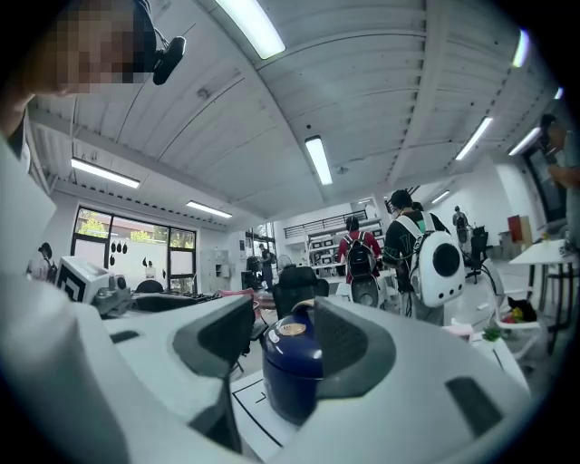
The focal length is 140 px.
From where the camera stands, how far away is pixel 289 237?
4794 millimetres

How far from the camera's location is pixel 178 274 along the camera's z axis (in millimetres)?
3518

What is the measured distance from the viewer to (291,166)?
7.655 ft

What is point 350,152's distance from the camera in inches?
81.58

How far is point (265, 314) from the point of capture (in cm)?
311.5

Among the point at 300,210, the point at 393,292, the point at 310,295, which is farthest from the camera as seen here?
the point at 300,210

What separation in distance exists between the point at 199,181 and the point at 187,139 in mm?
1039

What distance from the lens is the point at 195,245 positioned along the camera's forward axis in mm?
4206

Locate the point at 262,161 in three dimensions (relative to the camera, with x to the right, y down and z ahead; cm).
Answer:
(-35.2, -116.9, 214.6)

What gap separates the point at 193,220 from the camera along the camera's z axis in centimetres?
396.4

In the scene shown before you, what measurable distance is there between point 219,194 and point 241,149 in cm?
138.7

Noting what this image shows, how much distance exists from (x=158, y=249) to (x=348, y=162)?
520.5 cm

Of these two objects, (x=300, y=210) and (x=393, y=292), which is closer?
(x=393, y=292)

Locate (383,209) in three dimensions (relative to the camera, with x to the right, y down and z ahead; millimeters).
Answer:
(2533, -540, 2980)

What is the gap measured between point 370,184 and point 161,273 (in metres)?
6.244

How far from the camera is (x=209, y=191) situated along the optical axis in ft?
8.568
